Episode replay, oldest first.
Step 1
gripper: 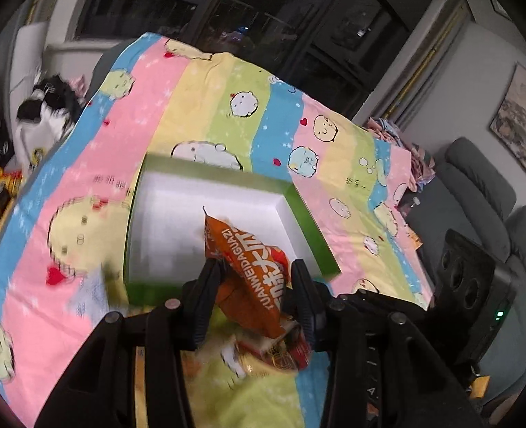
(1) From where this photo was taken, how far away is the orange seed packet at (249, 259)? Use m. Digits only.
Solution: 0.114
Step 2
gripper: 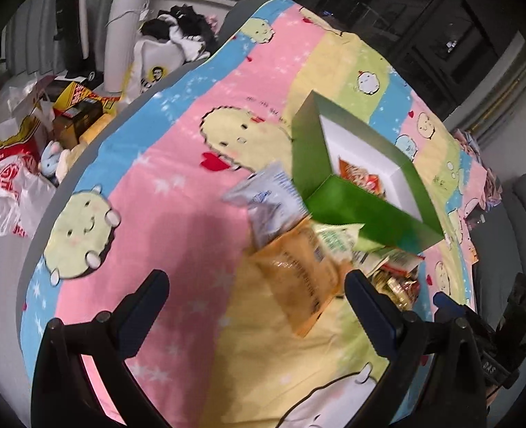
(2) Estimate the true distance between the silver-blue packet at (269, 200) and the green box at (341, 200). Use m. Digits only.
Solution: 0.082
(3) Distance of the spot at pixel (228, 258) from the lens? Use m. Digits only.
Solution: 0.174
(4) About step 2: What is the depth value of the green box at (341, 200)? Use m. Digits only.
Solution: 0.207
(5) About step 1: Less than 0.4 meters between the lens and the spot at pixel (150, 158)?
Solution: yes
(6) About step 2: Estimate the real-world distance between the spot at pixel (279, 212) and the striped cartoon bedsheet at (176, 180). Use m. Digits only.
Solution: 0.094
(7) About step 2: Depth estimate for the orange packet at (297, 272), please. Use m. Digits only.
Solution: 0.155
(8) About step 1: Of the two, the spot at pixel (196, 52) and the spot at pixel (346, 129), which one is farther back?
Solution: spot at pixel (346, 129)
